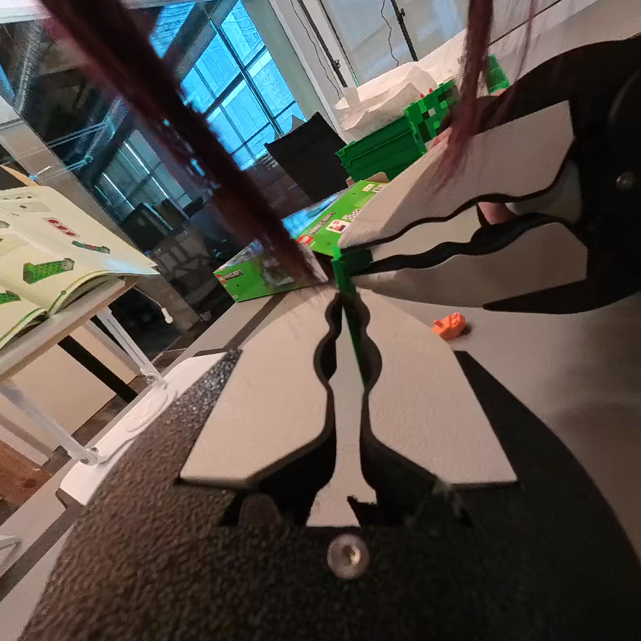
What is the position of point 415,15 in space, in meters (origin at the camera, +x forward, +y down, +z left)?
(3.371, -3.080, -0.970)

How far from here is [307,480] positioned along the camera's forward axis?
0.072 meters

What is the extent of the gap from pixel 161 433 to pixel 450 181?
0.388 ft

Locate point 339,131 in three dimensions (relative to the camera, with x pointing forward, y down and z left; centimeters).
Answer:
(422.1, -234.3, -25.6)

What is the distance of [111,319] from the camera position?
49.4 centimetres

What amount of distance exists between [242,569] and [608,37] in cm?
105.9

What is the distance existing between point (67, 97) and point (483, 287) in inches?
226.31

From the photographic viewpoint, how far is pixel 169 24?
12.675ft

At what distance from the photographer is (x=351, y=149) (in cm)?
71.9

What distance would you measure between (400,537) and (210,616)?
0.027m

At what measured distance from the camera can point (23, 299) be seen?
1.189 ft

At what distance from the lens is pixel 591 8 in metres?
1.113

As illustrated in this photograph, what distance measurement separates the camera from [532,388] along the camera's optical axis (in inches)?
7.43

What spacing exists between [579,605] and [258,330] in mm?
498

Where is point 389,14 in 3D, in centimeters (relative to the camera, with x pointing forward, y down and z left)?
(344.5, -313.3, -72.0)

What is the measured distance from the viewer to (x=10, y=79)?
3.423 metres

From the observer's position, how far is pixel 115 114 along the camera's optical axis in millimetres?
4652
